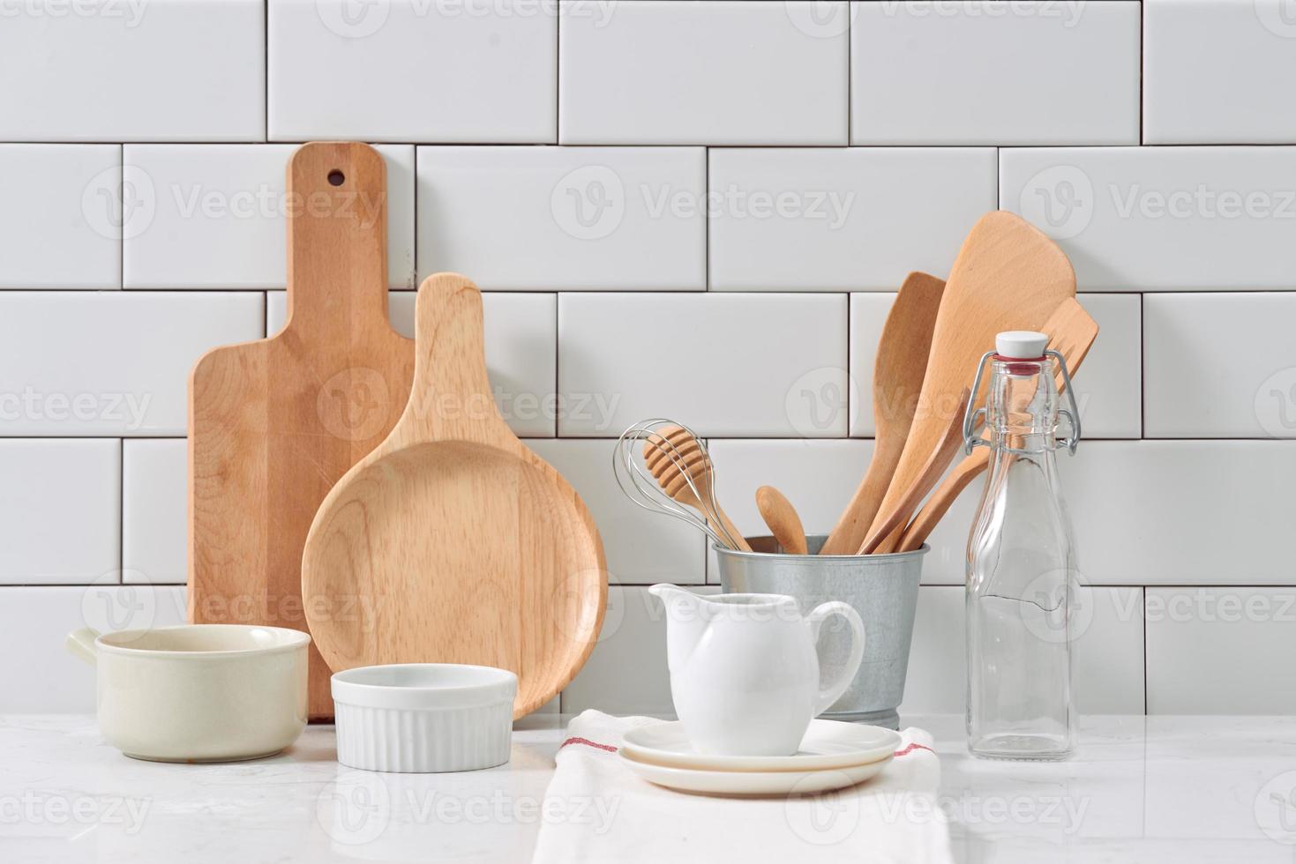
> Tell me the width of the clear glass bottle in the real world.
Just about 5.4 centimeters.
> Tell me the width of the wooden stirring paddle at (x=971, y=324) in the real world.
Just about 5.6 centimeters.
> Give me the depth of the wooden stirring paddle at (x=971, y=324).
102.8 centimeters or so.
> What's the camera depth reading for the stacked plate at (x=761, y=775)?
Depth: 82.6 centimeters.
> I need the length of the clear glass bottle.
Somewhere around 21.9 centimeters.
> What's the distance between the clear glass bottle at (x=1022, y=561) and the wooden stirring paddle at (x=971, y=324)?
I'd say 15.2 centimeters.
